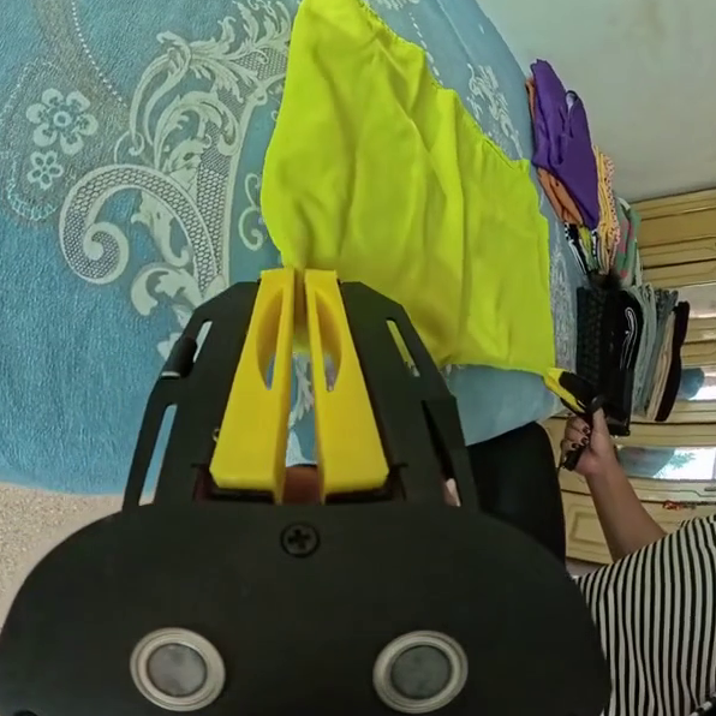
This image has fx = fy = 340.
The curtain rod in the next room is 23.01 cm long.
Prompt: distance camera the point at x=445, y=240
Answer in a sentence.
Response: The depth is 13.9 inches.

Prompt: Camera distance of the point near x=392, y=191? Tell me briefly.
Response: Somewhere near 10.8 inches.

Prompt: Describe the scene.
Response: A bright yellow-green piece of clothing lies on a blue bedspread with a pale floral and scroll pattern, held by grippers with yellow jaws. A person in a black and white striped top holds one of the grippers. Stacks of clothes sit at the far side of the bed, with wooden furniture behind them.

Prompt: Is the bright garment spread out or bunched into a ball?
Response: Spread out

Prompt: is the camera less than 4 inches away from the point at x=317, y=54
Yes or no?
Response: No.

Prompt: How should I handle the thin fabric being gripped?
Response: Grip the edges gently and avoid snagging it

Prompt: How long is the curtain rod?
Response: 23.01 cm

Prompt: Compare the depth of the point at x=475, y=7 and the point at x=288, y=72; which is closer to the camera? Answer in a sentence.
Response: Pretty sure it's the point at x=288, y=72.

